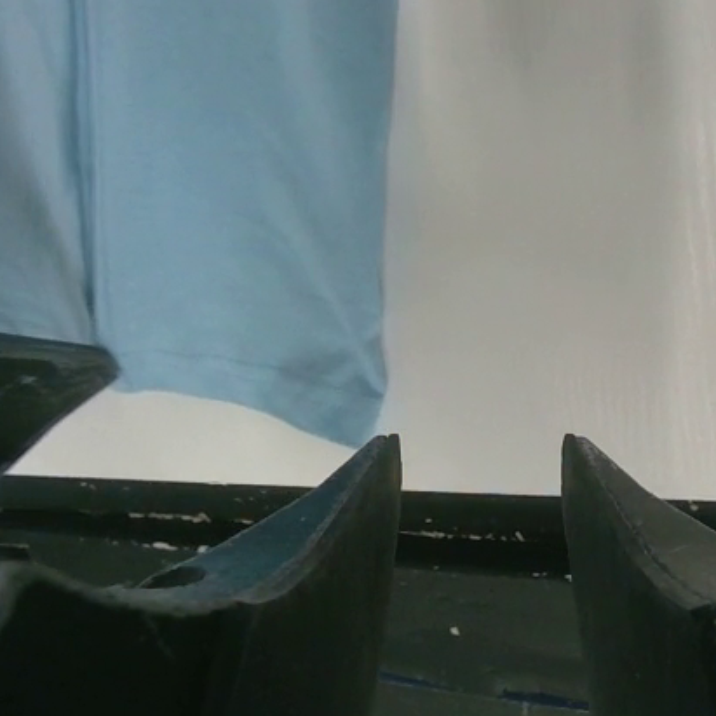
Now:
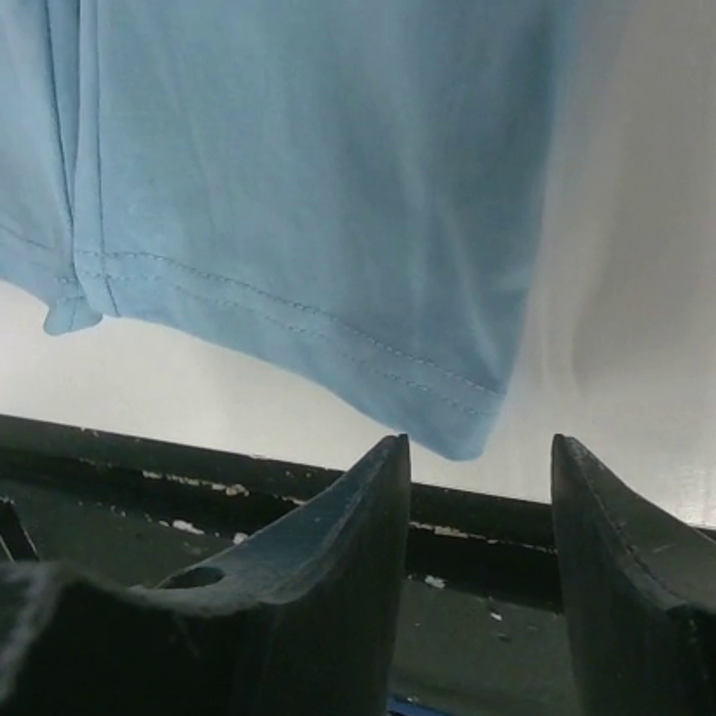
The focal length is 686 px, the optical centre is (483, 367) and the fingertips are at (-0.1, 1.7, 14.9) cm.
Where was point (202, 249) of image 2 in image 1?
[187, 341]
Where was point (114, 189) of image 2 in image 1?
[120, 313]
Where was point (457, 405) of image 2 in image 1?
[358, 413]
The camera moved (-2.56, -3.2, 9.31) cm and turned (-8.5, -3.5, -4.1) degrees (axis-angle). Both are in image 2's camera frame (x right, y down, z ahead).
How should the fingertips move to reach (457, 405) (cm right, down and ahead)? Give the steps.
Same point in image 1: (358, 413)
Lens distortion: small
Corrected for the turn = (358, 413) rotated by (8.5, 3.5, 4.1) degrees = (401, 304)
Parallax in y = 304 - 405 = -101 px
Pixels from centre = 304 - 367 = -63 px
Depth = (focal length · move down - pixels from centre · move ahead) / parallax = (686 · (-3.2) - (-63) · 9.31) / (-101) = (-2195.2 - (-586.53)) / (-101) = -1608.67 / (-101) = 15.9 cm
Right of the camera = (x - centre x) · depth / focal length = (457 - 483) · 15.9 / 686 = -0.6 cm
Down from the camera = (y - centre y) · depth / focal length = (405 - 367) · 15.9 / 686 = 0.9 cm
From the fingertips = (right, down, depth) - fingertips = (-0.6, 0.9, 15.9) - (-0.1, 1.7, 14.9) = (-0.5, -0.8, 1.0) cm
Between the fingers? maybe
